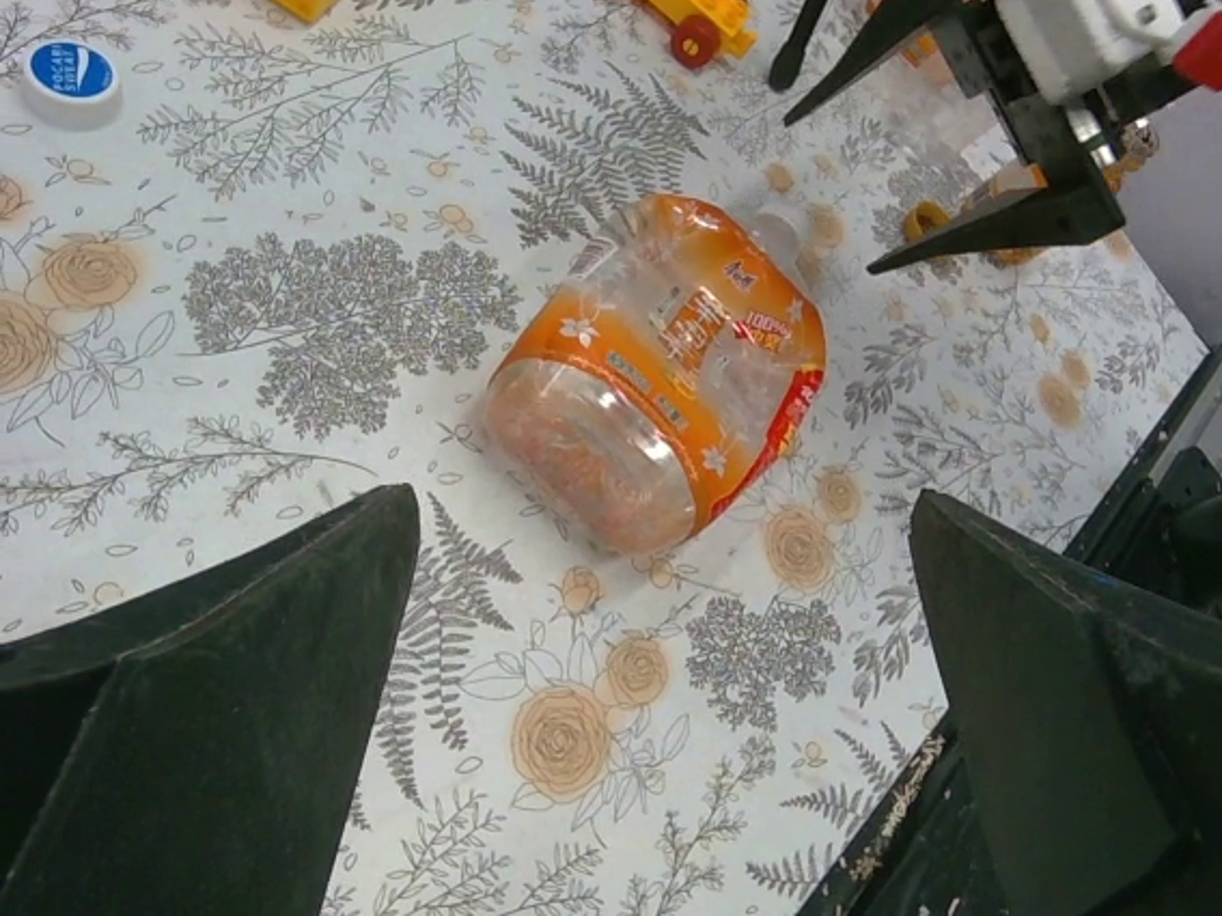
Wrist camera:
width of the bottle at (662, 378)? 4.4 in
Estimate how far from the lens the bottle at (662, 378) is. 12.2 in
